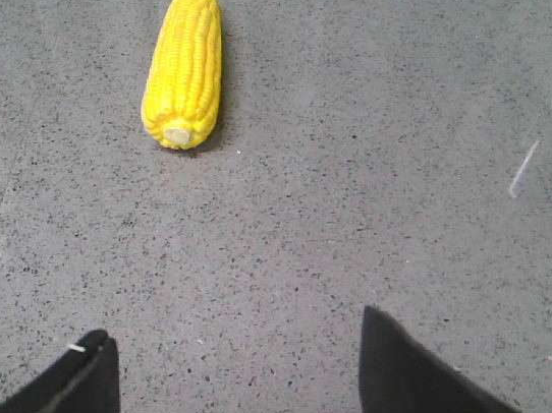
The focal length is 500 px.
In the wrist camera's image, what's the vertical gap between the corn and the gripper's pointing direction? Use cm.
3.8 cm up
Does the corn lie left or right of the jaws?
Left
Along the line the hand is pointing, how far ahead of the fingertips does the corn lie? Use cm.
23.4 cm
